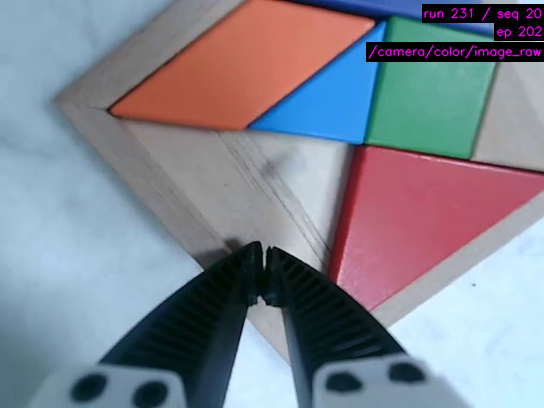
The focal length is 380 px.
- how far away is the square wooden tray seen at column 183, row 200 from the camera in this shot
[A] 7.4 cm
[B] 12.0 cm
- [B] 12.0 cm
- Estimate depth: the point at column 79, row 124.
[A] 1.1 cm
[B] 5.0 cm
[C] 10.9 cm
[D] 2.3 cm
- [C] 10.9 cm
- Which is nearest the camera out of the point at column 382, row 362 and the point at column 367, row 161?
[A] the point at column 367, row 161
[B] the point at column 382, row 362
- [B] the point at column 382, row 362
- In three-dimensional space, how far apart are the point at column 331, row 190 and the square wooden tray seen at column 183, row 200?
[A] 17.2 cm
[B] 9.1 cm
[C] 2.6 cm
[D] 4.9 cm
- [D] 4.9 cm
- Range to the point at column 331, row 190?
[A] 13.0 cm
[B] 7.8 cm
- [A] 13.0 cm
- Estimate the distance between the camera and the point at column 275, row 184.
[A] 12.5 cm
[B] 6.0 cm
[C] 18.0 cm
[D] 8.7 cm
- [A] 12.5 cm
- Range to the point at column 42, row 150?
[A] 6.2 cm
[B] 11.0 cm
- [B] 11.0 cm
